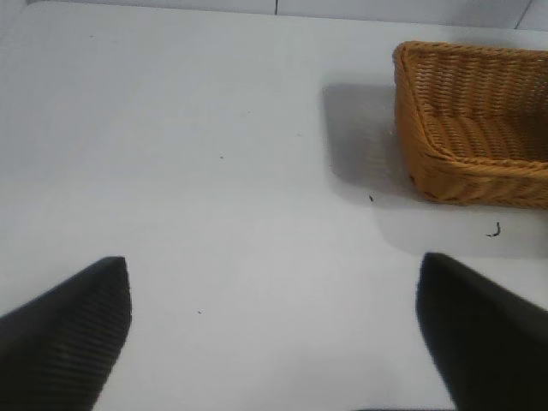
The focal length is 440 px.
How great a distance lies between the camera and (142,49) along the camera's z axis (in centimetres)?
60.3

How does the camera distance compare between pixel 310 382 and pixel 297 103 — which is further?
pixel 297 103

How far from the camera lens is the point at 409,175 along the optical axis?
0.496 metres

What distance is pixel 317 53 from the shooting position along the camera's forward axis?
2.058 ft

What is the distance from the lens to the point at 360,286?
1.337ft

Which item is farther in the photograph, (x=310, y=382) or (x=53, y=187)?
(x=53, y=187)

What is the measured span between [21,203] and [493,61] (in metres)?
0.522

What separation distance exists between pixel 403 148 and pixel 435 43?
0.417 ft

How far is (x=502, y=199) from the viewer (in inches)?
17.25

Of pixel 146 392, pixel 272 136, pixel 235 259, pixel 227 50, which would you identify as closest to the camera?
pixel 146 392

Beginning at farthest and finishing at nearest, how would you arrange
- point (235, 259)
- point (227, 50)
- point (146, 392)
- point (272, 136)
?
point (227, 50), point (272, 136), point (235, 259), point (146, 392)

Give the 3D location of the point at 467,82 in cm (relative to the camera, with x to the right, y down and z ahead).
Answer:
(22.1, -13.1, 52.3)

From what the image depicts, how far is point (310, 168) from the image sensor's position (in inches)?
19.41

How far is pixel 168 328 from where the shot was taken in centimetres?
36.9

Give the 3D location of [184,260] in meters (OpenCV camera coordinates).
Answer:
(-0.087, 0.062, 0.409)

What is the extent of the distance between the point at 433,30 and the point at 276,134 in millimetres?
344

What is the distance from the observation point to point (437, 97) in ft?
1.767

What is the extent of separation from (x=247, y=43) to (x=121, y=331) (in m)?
0.571

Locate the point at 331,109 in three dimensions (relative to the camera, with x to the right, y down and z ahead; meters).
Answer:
(0.066, -0.107, 0.557)

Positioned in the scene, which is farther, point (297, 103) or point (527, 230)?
point (297, 103)

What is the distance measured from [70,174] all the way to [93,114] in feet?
0.302

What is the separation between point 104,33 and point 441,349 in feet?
2.085

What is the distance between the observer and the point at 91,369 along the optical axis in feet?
0.331
